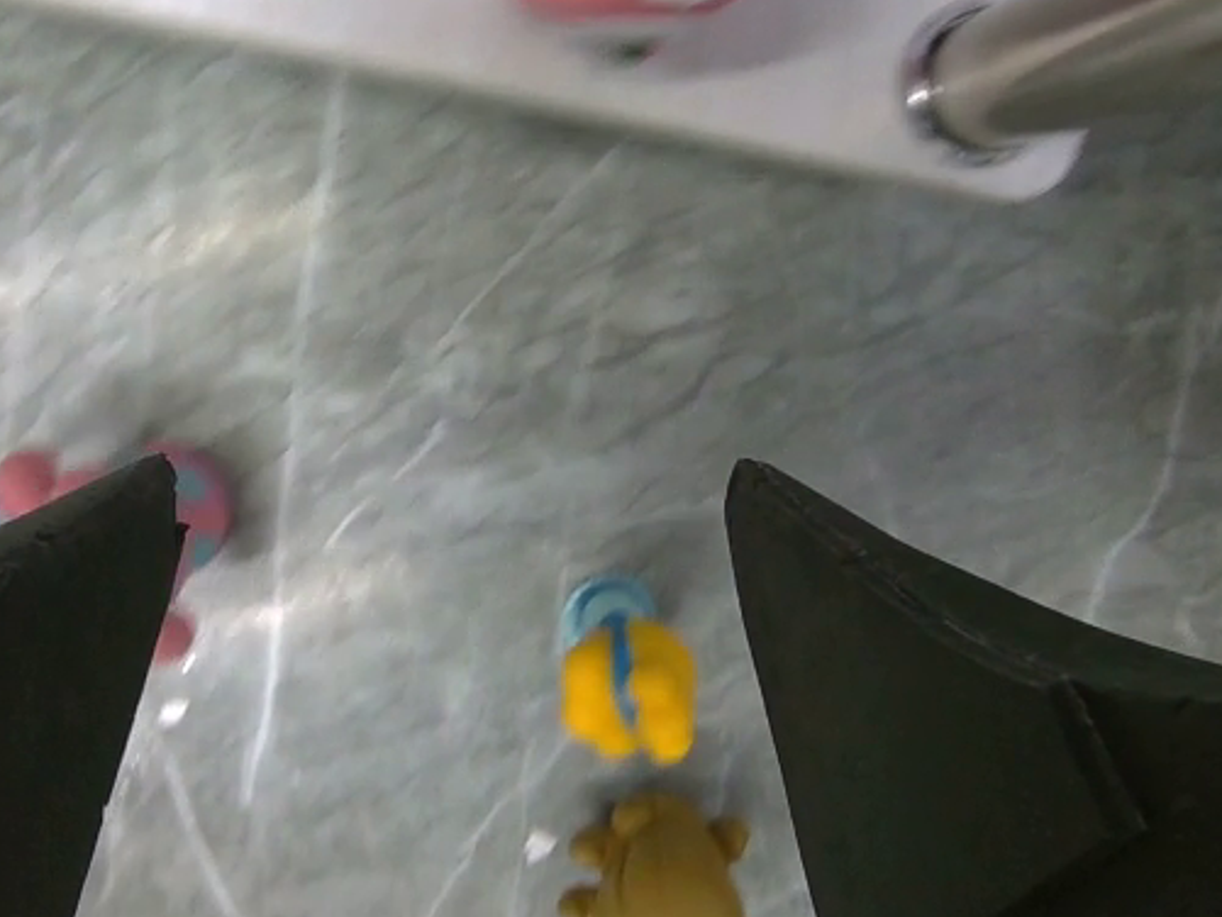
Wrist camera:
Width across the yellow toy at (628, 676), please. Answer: 0.029 m
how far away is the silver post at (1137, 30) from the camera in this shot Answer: 0.129 m
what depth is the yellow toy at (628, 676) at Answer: 0.208 m
